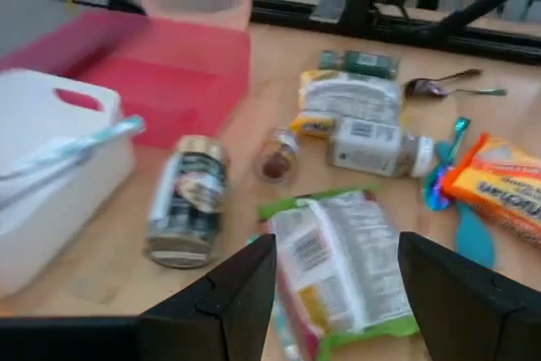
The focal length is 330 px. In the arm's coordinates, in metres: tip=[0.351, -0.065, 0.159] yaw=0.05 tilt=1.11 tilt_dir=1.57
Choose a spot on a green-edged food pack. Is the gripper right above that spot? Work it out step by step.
Green-edged food pack: pixel (343, 265)
Where the gripper would land: below the picture
Gap right in the picture ~ 0.030 m
Gap up in the picture ~ 0.064 m
Picture right, in the arm's axes = (cos(yaw), sin(yaw)) = (cos(0.05), sin(0.05)) = (0.999, 0.050)
Picture up, in the arm's axes = (-sin(yaw), cos(yaw)) = (-0.050, 0.999)
Move = gap right * picture right + gap up * picture up = 0.030 * (0.999, 0.050) + 0.064 * (-0.050, 0.999) = (0.027, 0.065) m
Goal = tip + move = (0.351, -0.065) + (0.027, 0.065) = (0.378, 0.000) m
Distance to move = sqrt(0.027**2 + 0.065**2) = 0.070 m
Lined up (within 0.02 m)? 0.070 >= 0.02, so no
